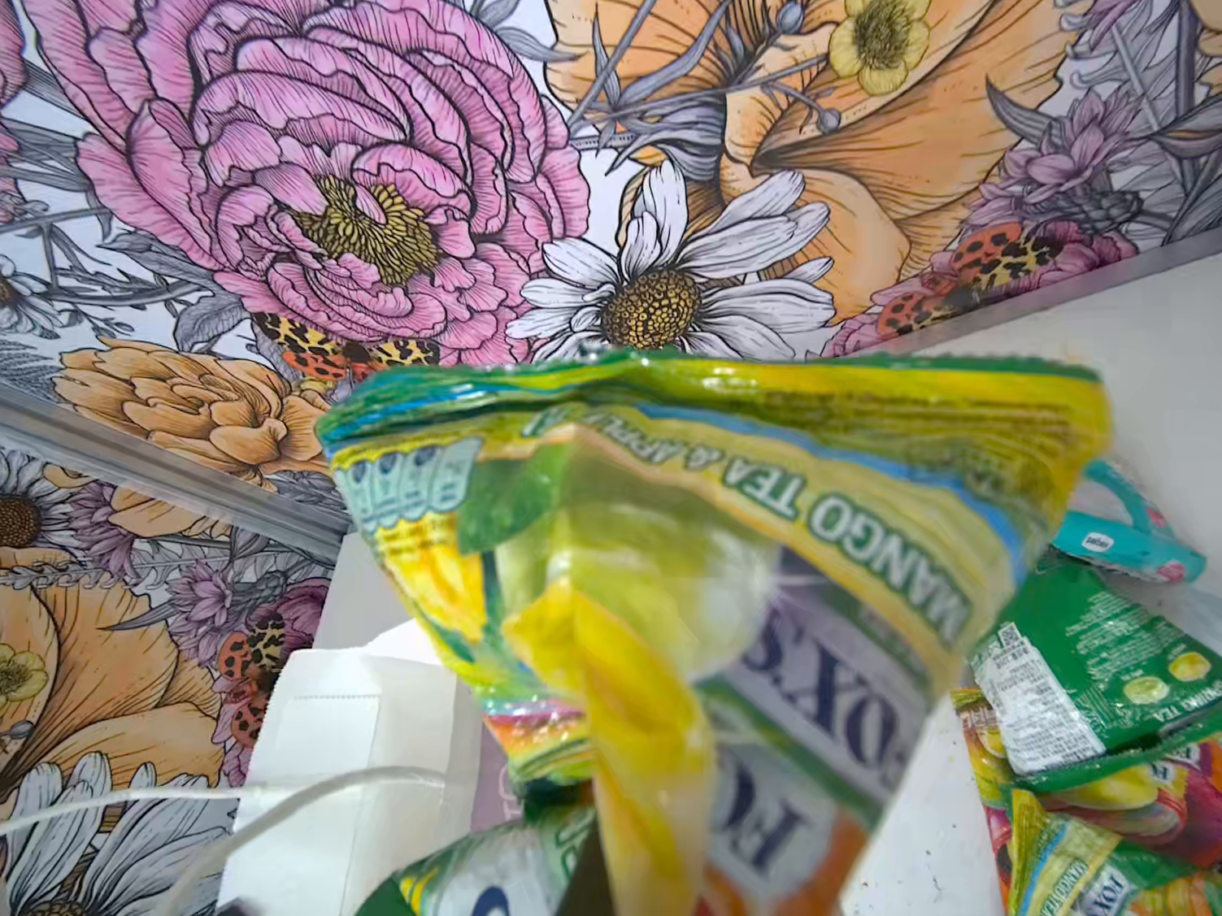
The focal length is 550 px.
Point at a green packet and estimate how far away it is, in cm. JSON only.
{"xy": [1106, 690], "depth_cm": 28.6}
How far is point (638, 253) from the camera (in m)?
0.444
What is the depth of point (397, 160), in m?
0.376
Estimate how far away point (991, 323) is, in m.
0.487
